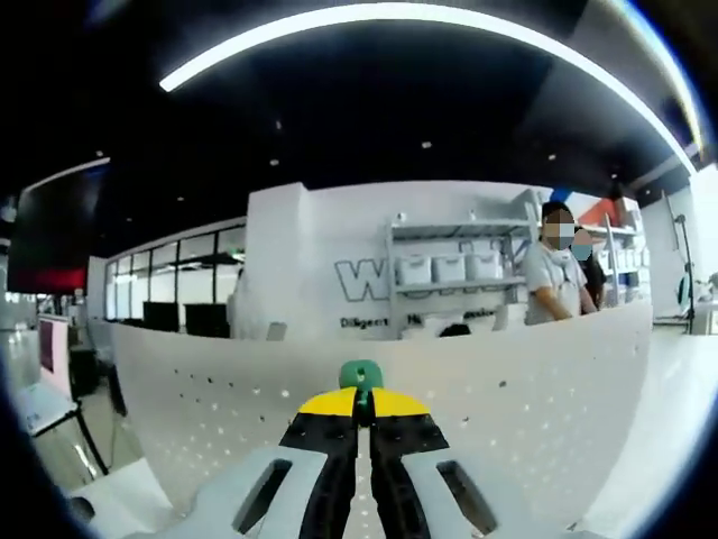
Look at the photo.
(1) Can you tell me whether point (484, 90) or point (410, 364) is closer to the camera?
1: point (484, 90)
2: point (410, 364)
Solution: 2: point (410, 364)
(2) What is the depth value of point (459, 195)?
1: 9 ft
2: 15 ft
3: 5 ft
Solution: 1: 9 ft
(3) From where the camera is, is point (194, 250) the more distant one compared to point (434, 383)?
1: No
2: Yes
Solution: 2: Yes
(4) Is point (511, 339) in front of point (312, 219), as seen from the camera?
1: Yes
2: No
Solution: 1: Yes
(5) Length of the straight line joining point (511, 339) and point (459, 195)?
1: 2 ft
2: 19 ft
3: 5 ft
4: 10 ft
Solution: 4: 10 ft
